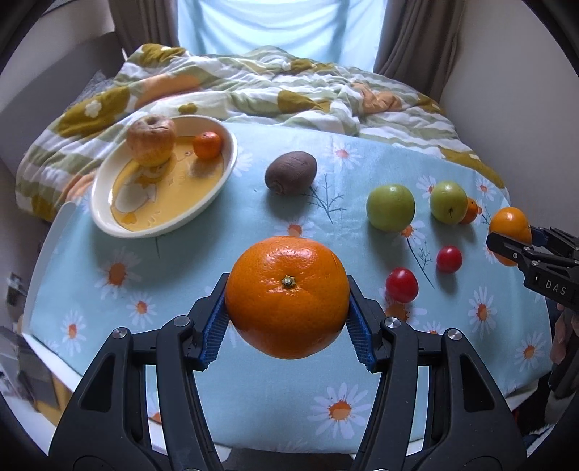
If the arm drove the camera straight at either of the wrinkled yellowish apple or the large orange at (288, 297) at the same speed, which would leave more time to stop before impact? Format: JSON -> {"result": "the wrinkled yellowish apple"}
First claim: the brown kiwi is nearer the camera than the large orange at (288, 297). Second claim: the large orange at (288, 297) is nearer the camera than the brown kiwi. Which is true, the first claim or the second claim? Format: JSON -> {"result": "the second claim"}
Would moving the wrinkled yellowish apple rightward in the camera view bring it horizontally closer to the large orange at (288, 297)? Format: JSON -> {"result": "yes"}
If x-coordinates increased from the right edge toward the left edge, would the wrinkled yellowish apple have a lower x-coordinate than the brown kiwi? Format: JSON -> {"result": "no"}
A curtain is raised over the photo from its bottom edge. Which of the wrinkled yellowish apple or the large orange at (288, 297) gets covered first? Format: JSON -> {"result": "the large orange"}
